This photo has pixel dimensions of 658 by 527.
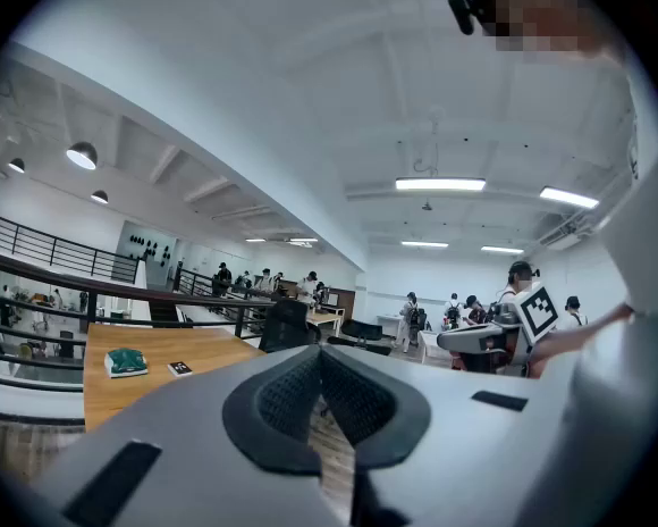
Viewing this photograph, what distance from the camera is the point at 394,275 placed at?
18.732 ft

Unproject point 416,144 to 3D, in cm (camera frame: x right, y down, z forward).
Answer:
(136.5, -181.2, 216.8)

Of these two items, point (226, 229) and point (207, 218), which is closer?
point (207, 218)

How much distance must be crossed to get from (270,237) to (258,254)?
1026 millimetres

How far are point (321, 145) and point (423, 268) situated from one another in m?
4.91

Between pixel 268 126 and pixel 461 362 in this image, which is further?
pixel 268 126

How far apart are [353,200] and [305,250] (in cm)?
342.0

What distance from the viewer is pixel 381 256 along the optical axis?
19.634ft

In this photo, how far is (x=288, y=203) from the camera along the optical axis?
80.64 inches

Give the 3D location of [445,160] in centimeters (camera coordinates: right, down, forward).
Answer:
(194.1, -169.3, 229.4)

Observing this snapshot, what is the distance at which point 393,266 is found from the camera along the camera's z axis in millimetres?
5786

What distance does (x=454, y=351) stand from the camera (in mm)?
225

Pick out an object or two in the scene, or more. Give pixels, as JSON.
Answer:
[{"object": "table", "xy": [129, 394]}]

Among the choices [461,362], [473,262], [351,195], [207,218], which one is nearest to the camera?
[461,362]

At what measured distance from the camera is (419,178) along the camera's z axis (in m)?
1.95

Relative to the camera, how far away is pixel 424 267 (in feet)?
17.83

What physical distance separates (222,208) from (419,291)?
7.58 m

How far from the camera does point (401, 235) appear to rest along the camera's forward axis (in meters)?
5.33
